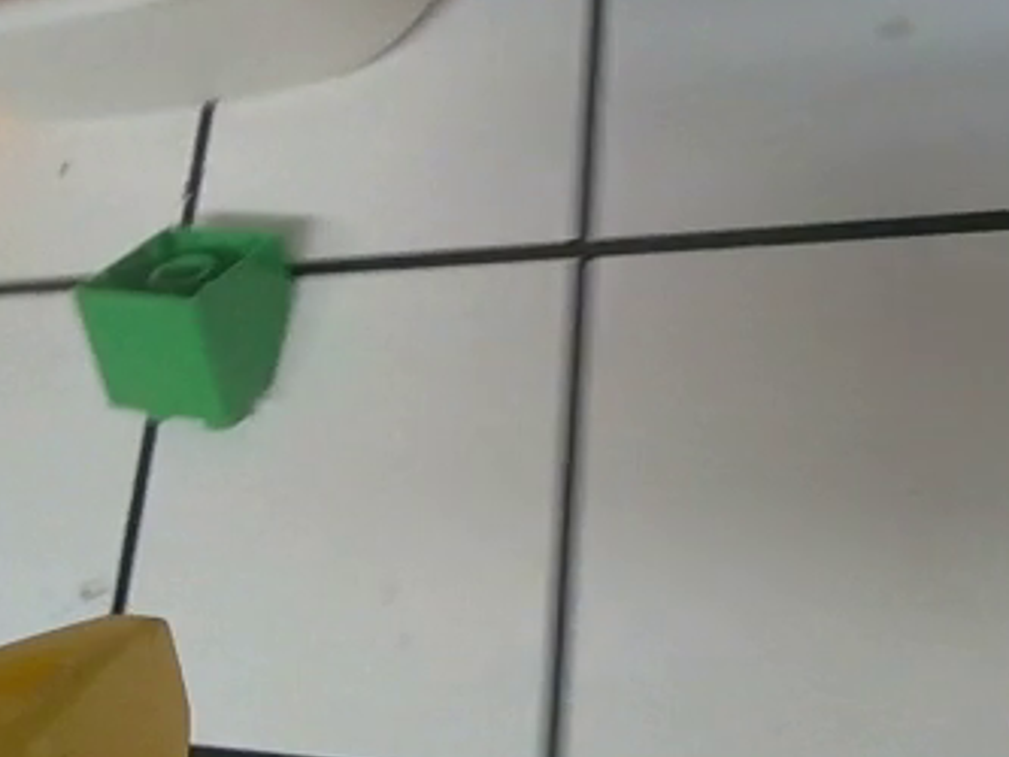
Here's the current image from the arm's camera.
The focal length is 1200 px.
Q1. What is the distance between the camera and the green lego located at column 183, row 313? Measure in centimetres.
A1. 23.3 centimetres.

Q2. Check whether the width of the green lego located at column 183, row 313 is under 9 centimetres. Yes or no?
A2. Yes.

